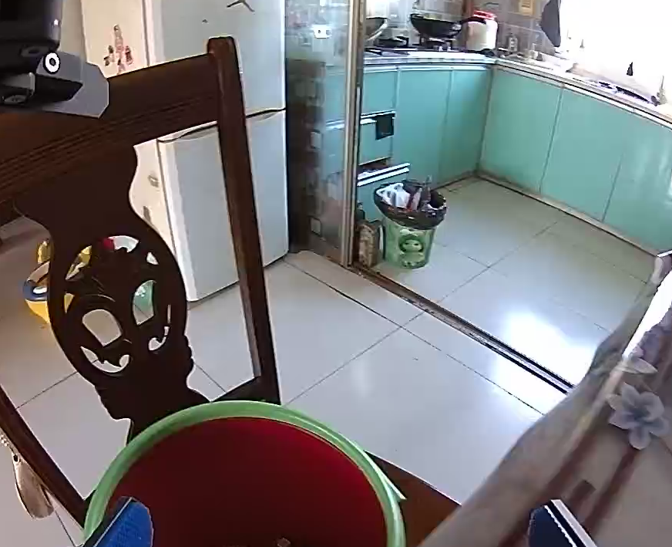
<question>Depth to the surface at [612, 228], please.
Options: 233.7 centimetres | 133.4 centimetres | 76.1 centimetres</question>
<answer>233.7 centimetres</answer>
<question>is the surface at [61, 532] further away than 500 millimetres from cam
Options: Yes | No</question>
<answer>Yes</answer>
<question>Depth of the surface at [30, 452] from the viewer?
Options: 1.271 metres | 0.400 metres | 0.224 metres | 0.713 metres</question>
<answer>0.400 metres</answer>
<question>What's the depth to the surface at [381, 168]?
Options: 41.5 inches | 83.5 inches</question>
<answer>83.5 inches</answer>
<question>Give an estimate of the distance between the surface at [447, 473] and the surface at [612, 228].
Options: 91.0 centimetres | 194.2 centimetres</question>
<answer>194.2 centimetres</answer>
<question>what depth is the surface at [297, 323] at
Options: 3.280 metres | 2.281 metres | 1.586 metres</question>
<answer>1.586 metres</answer>
